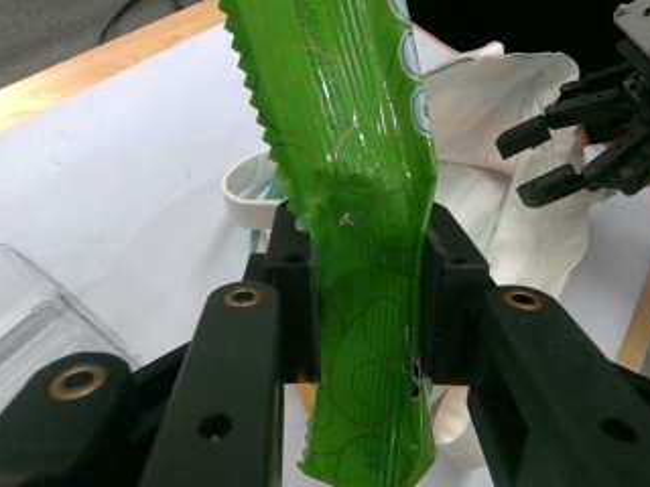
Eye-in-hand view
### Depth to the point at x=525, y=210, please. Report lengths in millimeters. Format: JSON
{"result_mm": 393}

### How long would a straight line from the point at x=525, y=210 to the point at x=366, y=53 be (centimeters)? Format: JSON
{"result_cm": 34.4}

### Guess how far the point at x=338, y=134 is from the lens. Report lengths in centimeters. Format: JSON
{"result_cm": 9.3}

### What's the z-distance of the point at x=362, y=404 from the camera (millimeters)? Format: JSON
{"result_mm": 99}

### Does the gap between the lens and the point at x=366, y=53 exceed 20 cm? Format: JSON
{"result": false}

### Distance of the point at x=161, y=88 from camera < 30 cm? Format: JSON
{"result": false}

